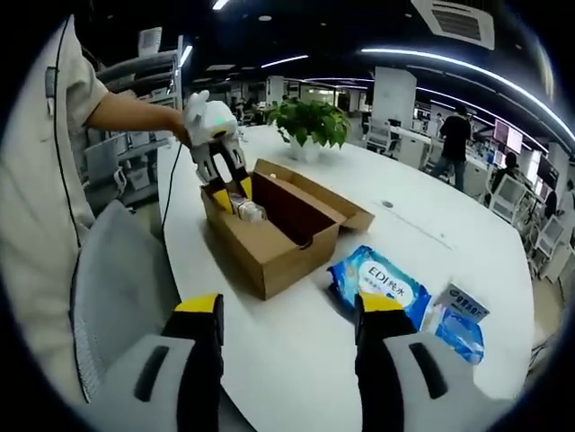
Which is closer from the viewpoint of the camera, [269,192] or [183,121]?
[183,121]

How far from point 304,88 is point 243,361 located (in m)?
7.15

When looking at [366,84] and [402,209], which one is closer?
[402,209]

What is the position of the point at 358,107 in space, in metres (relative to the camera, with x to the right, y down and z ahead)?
(2.292, -3.458, 5.238)

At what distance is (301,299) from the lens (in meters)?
0.29

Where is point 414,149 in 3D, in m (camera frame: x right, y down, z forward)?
(2.024, -1.008, 2.422)

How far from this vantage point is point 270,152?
96.6 cm

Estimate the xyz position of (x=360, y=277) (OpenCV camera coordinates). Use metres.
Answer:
(0.118, 0.105, 0.279)

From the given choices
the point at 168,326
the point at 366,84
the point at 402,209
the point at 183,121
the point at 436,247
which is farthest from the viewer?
the point at 366,84

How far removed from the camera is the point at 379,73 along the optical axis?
3.96 m

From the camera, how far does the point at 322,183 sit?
65.6 cm

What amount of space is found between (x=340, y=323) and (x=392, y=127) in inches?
139.00

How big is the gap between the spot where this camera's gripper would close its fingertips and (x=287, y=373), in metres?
0.17

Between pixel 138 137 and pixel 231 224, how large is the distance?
2.39 m

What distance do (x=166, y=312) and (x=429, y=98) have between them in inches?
265.22

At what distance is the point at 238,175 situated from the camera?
314 millimetres

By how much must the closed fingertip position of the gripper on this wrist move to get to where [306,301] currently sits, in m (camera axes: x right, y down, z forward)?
(0.019, 0.088, 0.156)

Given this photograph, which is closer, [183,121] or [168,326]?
[168,326]

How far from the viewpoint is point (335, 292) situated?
0.30m

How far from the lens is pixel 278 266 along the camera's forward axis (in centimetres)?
25.8

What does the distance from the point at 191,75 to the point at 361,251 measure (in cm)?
731.2

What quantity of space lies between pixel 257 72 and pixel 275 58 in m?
1.10

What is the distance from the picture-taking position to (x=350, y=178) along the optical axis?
702 mm

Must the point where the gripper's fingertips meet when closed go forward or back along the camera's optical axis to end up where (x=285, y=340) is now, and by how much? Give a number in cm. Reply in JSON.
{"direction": "forward", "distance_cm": 9.8}

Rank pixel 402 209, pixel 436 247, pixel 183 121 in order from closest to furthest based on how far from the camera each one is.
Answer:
1. pixel 183 121
2. pixel 436 247
3. pixel 402 209

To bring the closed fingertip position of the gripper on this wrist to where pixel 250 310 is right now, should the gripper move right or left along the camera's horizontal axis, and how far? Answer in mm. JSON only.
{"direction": "left", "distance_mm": 71}

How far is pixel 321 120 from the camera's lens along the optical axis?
0.70m
